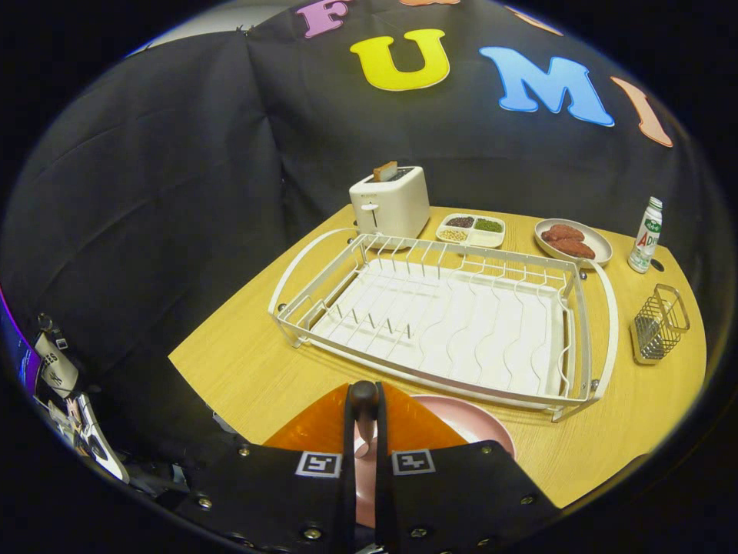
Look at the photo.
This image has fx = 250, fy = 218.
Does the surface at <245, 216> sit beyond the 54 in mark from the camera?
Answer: no
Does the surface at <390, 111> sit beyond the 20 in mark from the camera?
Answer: yes
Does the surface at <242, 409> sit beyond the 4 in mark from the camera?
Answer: yes
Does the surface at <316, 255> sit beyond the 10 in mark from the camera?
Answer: yes
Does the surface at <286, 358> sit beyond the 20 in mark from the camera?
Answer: no
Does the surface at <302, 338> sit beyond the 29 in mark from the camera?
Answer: no
